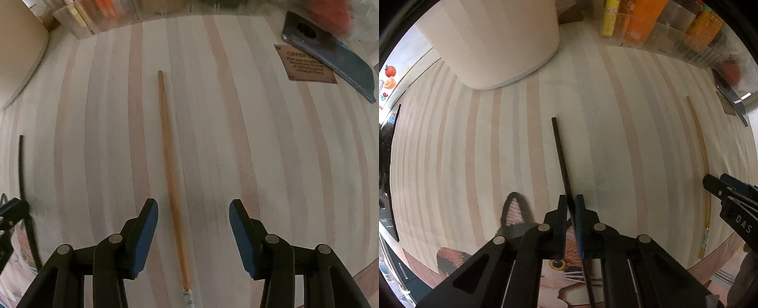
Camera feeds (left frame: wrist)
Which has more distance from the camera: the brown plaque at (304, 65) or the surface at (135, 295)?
The brown plaque at (304, 65), it's more distant.

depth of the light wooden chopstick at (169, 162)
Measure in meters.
Approximately 0.156 meters.

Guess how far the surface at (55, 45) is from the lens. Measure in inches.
Maybe 6.9 inches.

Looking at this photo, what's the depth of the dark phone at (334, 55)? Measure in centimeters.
It's roughly 15.7 centimeters from the lens.

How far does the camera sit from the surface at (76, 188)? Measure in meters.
That's 0.156 meters.

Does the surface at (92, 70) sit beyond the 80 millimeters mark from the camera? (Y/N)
Y

